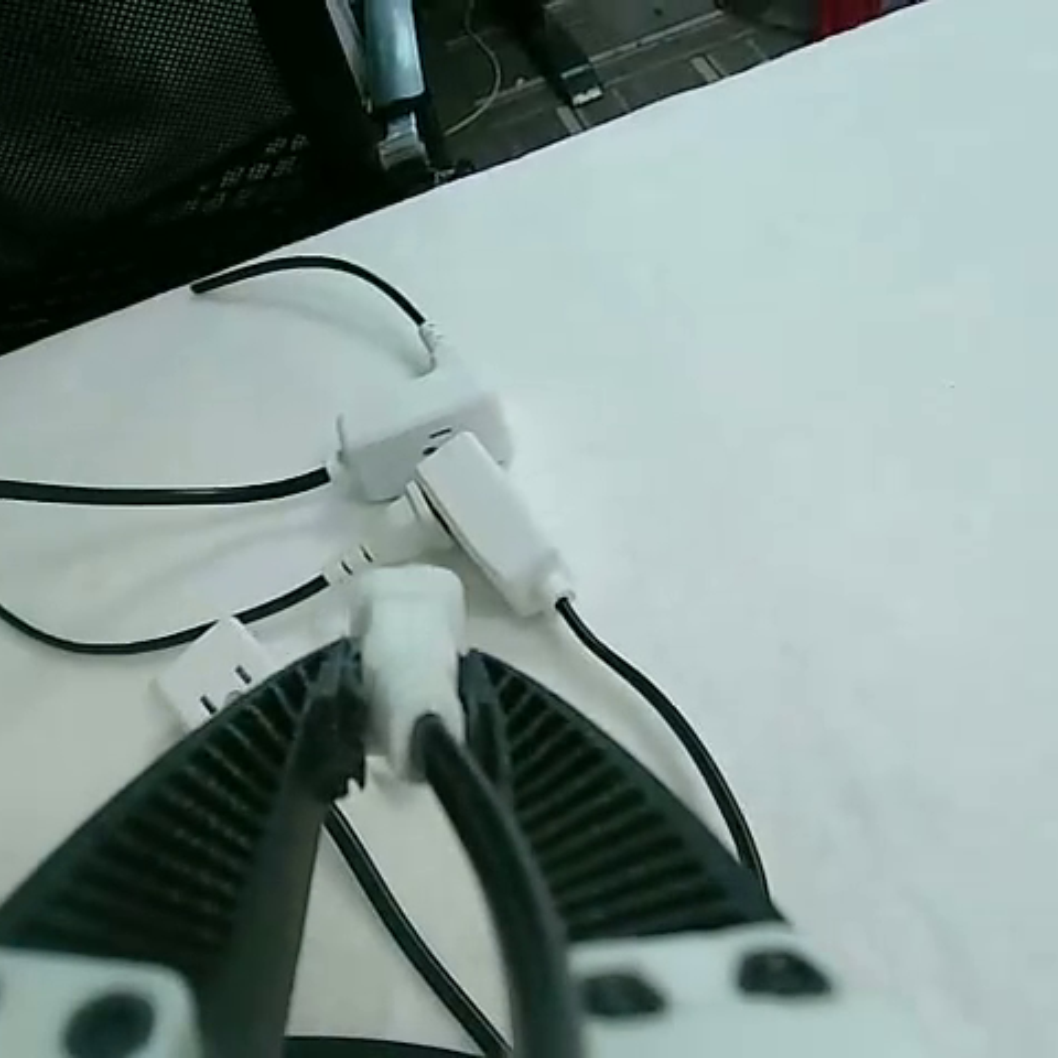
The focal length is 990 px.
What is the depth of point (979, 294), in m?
0.317
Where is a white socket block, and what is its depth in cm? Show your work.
Location: (212, 664)
Edges: (167, 702), (255, 640)
Size in the image = √((255 − 167)² + (702 − 640)²) = 108 px
Real size ≈ 2.9 cm
Distance = focal length × real size ÷ size in the image = 990 × 2.9 ÷ 108 = 26.6 cm
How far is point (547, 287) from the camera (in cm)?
36.8
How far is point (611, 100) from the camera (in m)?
1.626
